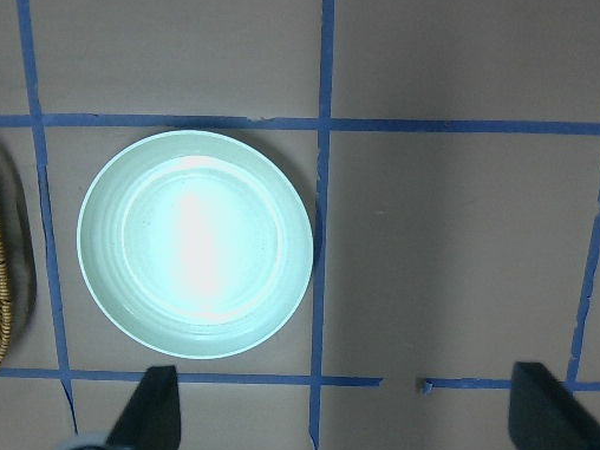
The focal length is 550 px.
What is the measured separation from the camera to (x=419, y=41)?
43.9 centimetres

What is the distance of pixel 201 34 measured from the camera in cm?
44.1

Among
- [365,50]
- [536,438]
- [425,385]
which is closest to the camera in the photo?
[536,438]

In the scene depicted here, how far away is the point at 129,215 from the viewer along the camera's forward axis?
470mm

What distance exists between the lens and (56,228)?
48.3 cm

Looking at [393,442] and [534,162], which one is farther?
[393,442]

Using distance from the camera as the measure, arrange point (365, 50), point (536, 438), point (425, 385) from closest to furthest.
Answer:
point (536, 438), point (365, 50), point (425, 385)

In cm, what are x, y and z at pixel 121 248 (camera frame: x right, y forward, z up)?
(-15.4, 47.6, -2.0)

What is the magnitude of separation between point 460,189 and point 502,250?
68 millimetres

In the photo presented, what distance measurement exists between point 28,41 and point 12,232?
161 millimetres

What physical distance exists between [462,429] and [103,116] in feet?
1.42

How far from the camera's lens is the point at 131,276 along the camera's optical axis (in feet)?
1.58

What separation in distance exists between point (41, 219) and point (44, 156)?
5.5 centimetres

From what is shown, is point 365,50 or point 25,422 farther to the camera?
point 25,422

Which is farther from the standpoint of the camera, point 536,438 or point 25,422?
point 25,422

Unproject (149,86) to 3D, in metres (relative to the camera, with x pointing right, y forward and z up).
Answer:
(-0.122, 0.452, 0.112)

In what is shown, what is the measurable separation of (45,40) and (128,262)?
19.0cm

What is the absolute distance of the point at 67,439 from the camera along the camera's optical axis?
53.7cm

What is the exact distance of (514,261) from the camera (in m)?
0.48

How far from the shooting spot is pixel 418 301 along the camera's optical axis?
49.3 centimetres

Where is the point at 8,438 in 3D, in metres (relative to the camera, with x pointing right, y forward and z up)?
(-0.288, 0.538, -0.211)

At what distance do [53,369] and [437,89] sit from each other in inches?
16.83

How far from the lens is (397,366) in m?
0.51
